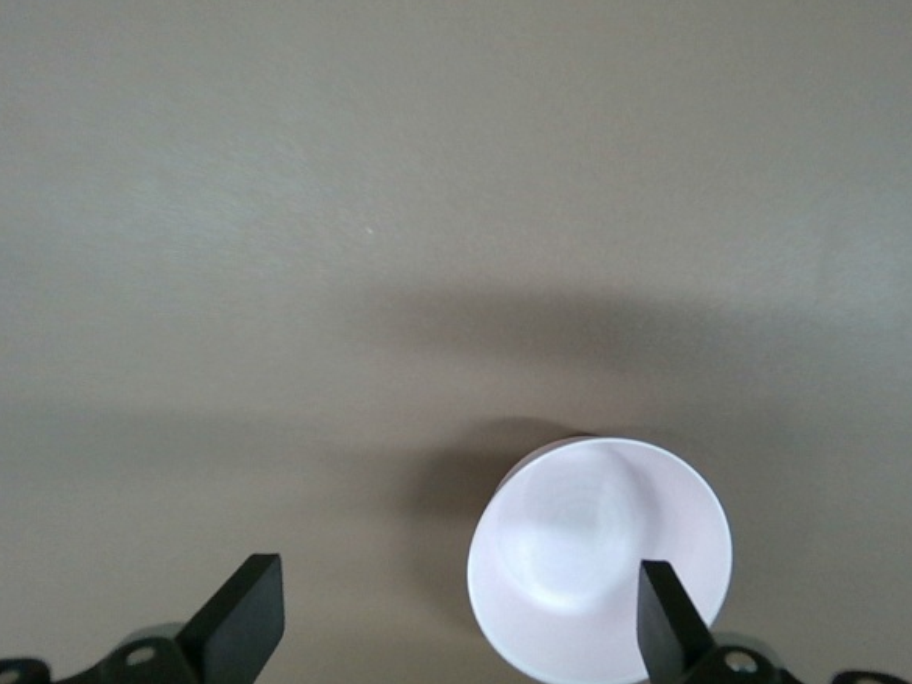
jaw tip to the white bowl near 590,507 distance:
14 cm
